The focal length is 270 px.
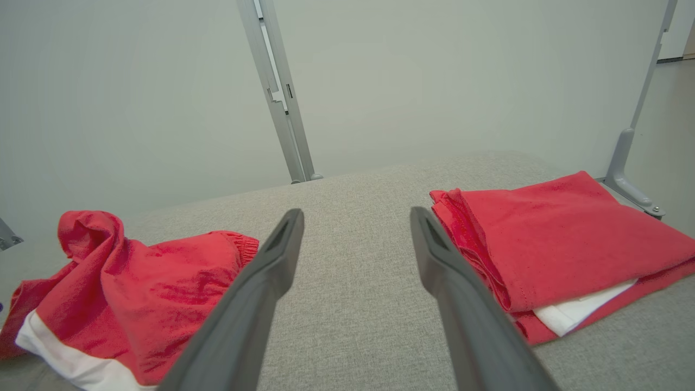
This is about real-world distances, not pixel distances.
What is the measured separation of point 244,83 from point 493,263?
0.644 m

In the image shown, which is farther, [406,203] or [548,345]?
[406,203]

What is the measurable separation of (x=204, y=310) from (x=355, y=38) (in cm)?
59.7

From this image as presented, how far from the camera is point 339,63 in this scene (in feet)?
2.020

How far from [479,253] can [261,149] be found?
62.0 cm

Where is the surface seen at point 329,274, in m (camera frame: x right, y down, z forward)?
(-0.016, 0.080, 0.268)

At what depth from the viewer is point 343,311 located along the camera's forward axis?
0.759ft

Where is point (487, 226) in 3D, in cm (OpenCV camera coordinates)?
(13.1, 3.0, 24.6)

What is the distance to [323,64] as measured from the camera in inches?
24.35

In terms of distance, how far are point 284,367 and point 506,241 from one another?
0.686ft

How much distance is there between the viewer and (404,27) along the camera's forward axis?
0.577 metres

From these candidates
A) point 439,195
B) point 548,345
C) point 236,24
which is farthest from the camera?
point 236,24

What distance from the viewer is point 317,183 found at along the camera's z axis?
44.2 centimetres

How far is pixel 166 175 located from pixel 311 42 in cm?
53.2

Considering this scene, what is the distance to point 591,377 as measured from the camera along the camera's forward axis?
166 mm

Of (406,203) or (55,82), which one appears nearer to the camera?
(406,203)

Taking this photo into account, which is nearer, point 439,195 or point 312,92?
point 439,195

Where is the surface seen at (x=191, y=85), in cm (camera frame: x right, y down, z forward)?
(-36.8, -26.1, 63.0)

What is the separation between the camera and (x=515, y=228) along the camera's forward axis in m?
0.245

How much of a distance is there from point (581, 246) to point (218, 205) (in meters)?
0.463

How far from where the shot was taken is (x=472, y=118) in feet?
2.207

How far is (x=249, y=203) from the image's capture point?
0.421 meters

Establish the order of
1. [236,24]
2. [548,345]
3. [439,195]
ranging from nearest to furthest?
1. [548,345]
2. [439,195]
3. [236,24]
